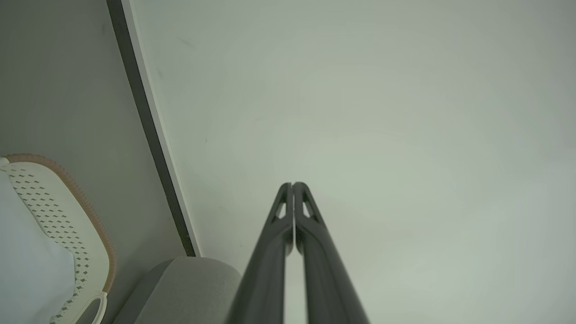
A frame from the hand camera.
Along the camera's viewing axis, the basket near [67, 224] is 365 mm out.
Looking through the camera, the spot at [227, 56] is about 578 mm away.
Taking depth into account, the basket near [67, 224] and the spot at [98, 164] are 217 mm apart.
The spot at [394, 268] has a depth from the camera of 951 mm.
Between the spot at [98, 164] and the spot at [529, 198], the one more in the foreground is the spot at [98, 164].
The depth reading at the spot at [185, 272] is 658 mm.
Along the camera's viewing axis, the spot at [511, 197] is 728 mm out.
